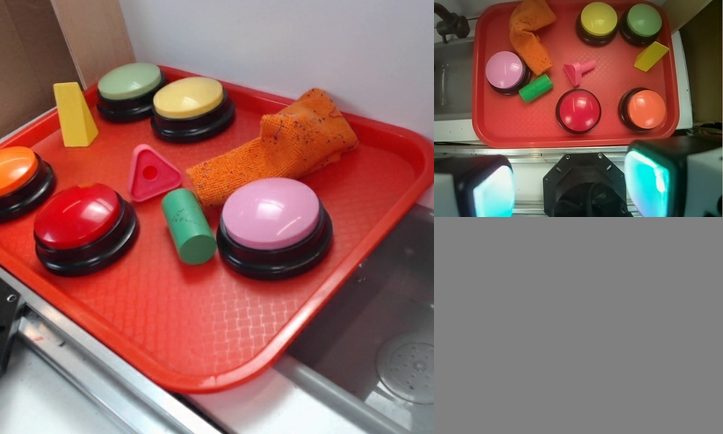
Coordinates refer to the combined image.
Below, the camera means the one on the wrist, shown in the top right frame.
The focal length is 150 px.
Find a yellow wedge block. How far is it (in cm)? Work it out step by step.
Pixel: (650, 56)
Edges: (637, 68), (661, 44)
Apparent size = sqrt((661 - 637)^2 + (68 - 44)^2) = 34 px
Actual size ≈ 6.6 cm
Depth = focal length * actual size / apparent size = 150 * 6.6 / 34 = 29.1 cm
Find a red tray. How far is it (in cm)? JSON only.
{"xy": [488, 130], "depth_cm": 30.0}
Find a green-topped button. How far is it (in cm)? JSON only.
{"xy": [643, 20], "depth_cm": 28.1}
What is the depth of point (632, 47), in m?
0.312
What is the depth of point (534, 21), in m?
0.287
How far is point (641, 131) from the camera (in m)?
0.302
